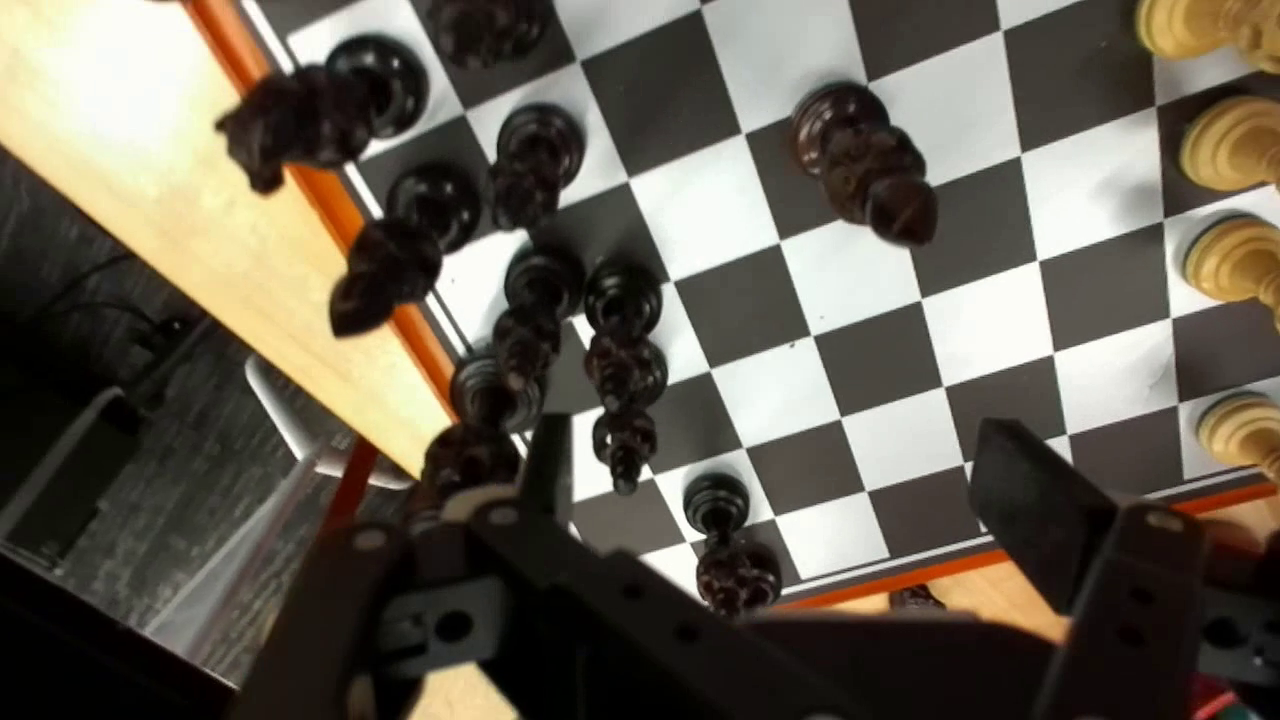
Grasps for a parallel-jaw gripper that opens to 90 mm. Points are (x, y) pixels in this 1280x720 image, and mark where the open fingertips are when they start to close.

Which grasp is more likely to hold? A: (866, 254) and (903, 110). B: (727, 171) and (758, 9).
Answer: A

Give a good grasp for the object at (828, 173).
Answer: [[802, 229], [951, 119]]

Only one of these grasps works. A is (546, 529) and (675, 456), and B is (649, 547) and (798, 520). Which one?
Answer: B

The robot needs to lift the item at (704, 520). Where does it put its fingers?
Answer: [[673, 527], [772, 535]]

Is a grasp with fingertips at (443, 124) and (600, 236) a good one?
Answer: Yes

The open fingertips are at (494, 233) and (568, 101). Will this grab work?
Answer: Yes

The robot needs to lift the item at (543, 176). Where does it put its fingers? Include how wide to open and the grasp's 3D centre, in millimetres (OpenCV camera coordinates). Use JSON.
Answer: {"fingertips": [[477, 202], [598, 154]], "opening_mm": 38, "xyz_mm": [-29, -51, 206]}

